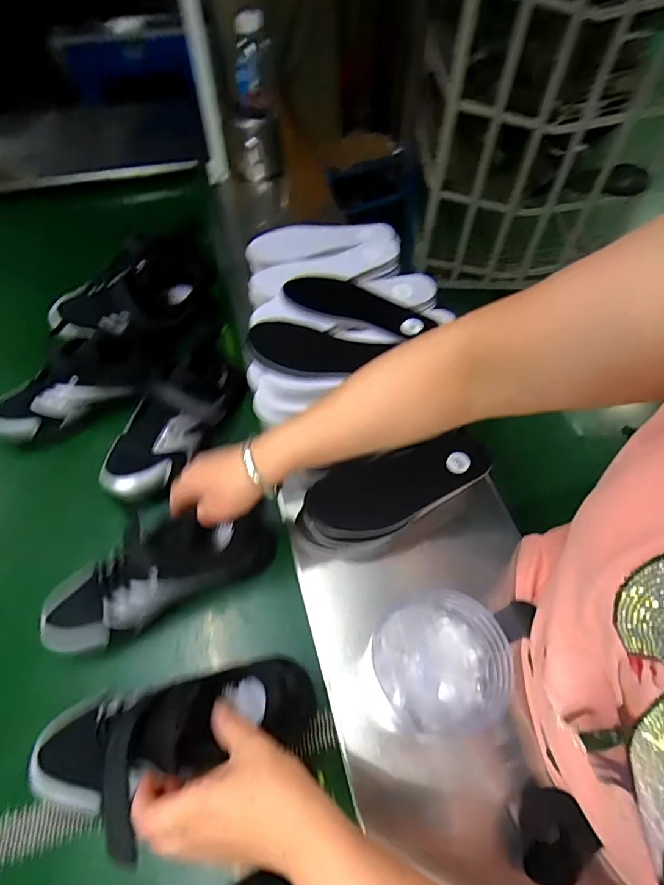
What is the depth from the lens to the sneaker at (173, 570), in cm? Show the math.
Opposite edges: (40, 637), (271, 523)
Actual size across the line of sight ≈ 24.7 cm
Apparent size = √((271 - 40)² + (637 - 523)²) = 258 px
Focal length ≈ 450 px
Distance from the camera = focal length × actual size / apparent size = 450 × 24.7 / 258 = 43.1 cm
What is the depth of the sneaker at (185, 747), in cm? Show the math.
Opposite edges: (72, 811), (286, 657)
Actual size across the line of sight ≈ 20.7 cm
Apparent size = √((286 - 72)² + (811 - 657)²) = 264 px
Distance from the camera = focal length × actual size / apparent size = 450 × 20.7 / 264 = 35.3 cm
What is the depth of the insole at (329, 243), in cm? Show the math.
Opposite edges: (246, 259), (392, 227)
Actual size across the line of sight ≈ 22.8 cm
Apparent size = √((392 - 246)² + (259 - 227)²) = 149 px
Distance from the camera = focal length × actual size / apparent size = 450 × 22.8 / 149 = 68.9 cm
